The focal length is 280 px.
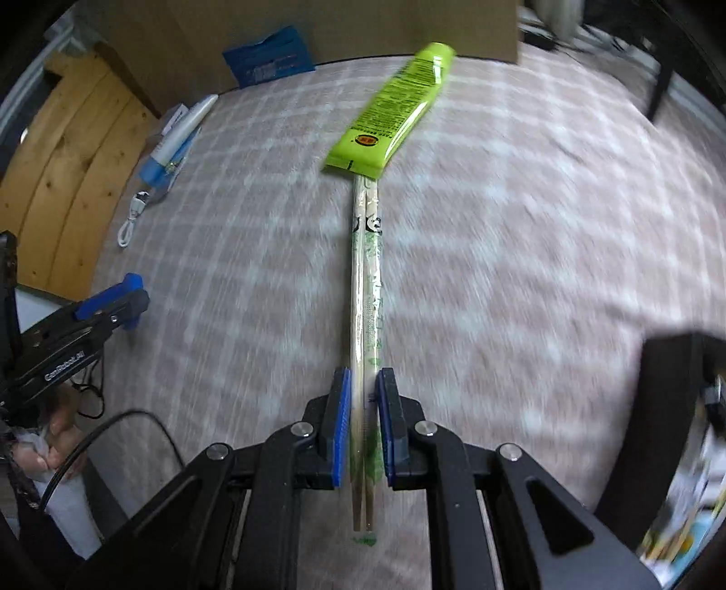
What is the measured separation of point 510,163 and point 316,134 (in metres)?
0.158

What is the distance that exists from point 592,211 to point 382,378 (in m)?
0.170

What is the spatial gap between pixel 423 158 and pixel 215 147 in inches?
9.68

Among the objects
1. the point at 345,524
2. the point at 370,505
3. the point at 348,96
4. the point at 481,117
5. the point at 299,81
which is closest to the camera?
the point at 370,505

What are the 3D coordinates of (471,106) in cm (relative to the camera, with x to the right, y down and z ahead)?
(8.5, -15.5, 17.0)

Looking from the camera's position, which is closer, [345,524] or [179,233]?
[345,524]

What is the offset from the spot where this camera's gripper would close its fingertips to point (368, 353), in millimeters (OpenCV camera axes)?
(1, -12, 1)

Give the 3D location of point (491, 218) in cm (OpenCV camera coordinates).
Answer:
(7.7, -5.1, 15.1)

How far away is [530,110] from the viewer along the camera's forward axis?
154 millimetres

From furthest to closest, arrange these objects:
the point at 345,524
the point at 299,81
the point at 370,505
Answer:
the point at 299,81, the point at 345,524, the point at 370,505

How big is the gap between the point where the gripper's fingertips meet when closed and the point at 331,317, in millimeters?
52

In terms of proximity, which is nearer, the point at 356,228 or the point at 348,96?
the point at 356,228

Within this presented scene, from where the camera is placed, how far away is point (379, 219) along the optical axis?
16.3cm

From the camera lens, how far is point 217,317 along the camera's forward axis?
0.198 metres

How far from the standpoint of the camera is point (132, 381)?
0.229 metres

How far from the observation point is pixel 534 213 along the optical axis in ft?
0.468

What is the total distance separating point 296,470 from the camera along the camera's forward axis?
0.063m

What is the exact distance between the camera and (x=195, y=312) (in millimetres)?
209

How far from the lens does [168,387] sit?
0.672 ft

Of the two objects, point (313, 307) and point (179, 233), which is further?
point (179, 233)

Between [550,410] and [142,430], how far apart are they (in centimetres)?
37.2

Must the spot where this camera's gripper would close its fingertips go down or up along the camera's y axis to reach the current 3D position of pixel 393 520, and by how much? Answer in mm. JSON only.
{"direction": "down", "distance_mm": 96}

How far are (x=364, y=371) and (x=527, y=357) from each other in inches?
3.47

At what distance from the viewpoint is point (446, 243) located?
15.6 cm

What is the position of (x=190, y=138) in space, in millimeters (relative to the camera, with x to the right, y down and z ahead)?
(-241, -227, 283)

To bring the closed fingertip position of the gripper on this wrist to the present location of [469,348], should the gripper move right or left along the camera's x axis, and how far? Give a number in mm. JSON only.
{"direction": "right", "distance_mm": 56}

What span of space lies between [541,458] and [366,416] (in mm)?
104
